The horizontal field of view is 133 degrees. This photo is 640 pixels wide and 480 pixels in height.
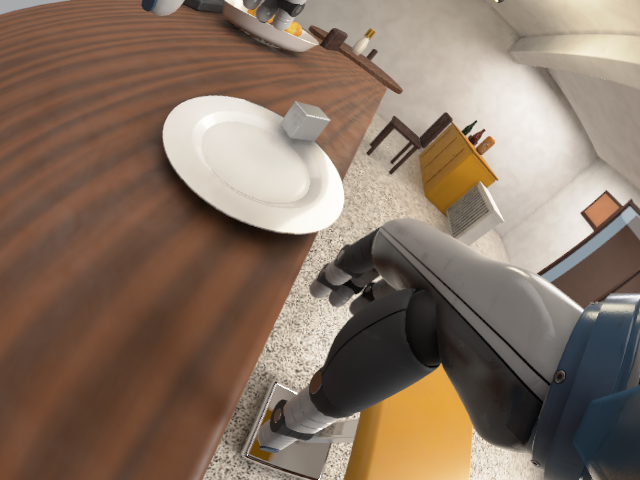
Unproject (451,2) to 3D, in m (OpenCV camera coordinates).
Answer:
(2.170, -3.920, 2.959)

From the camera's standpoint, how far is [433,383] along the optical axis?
531 millimetres

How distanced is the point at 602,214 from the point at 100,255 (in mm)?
5739

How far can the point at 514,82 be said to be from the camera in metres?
3.418

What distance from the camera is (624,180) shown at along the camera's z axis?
2.626 meters

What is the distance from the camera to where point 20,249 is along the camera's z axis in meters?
0.127

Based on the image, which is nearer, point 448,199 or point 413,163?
point 448,199

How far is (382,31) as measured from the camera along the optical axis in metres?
3.646

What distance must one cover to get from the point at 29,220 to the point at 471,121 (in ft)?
17.804

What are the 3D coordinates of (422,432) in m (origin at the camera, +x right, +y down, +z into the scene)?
(0.206, 0.386, 0.431)

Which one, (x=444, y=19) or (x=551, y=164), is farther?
(x=551, y=164)

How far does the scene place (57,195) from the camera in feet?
0.559

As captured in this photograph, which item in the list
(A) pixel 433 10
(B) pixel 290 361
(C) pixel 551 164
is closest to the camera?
(B) pixel 290 361

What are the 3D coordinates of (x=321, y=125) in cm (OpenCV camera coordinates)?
(0.3, -19.2, 43.5)

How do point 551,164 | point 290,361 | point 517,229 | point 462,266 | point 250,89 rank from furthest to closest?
1. point 517,229
2. point 551,164
3. point 290,361
4. point 250,89
5. point 462,266

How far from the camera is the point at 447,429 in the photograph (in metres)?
0.468

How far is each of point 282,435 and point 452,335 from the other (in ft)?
0.440

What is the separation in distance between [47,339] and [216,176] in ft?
0.784

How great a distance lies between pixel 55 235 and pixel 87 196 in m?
0.052

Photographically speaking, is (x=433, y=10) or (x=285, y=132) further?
(x=433, y=10)

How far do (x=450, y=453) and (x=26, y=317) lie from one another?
72.3cm

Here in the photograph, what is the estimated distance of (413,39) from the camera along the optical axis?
3.588 m

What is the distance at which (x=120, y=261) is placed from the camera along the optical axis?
18.7cm
